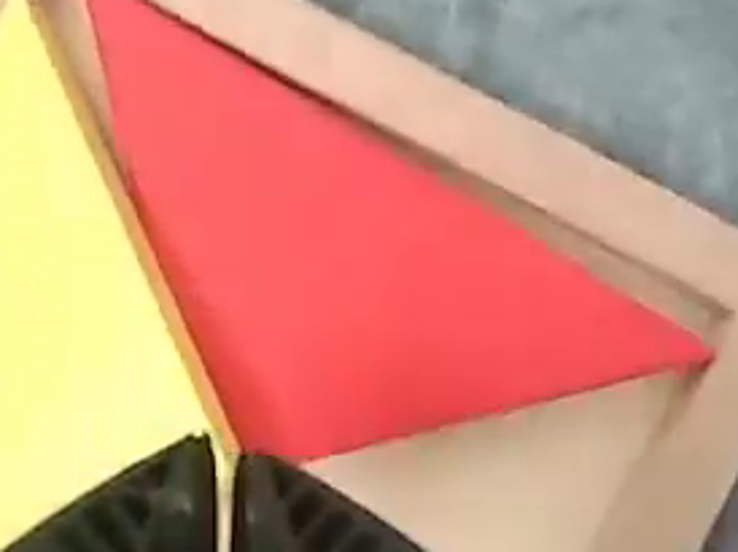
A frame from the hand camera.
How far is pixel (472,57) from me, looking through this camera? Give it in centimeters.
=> about 17.5 cm
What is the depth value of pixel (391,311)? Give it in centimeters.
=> about 16.4 cm
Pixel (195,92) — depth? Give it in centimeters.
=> about 16.3 cm
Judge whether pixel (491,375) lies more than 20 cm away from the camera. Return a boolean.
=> false
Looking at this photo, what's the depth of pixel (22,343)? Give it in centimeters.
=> about 15.9 cm
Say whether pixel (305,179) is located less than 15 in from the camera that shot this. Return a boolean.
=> true
